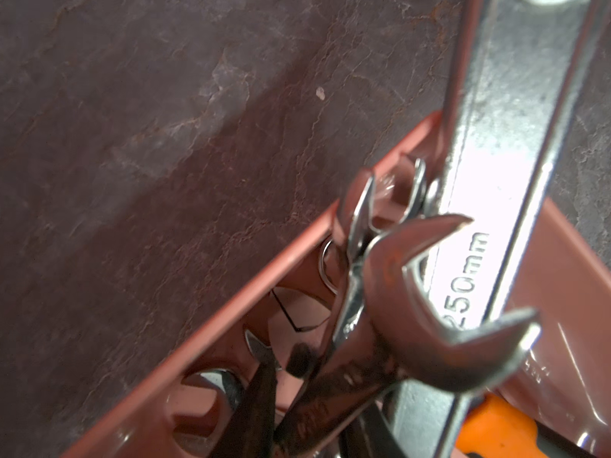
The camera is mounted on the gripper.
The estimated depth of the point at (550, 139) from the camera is 5.8cm.
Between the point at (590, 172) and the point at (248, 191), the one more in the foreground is the point at (248, 191).
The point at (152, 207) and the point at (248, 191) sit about 5.0cm from each other.
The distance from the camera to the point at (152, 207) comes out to 13.6cm.
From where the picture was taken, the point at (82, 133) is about 13.6cm away.
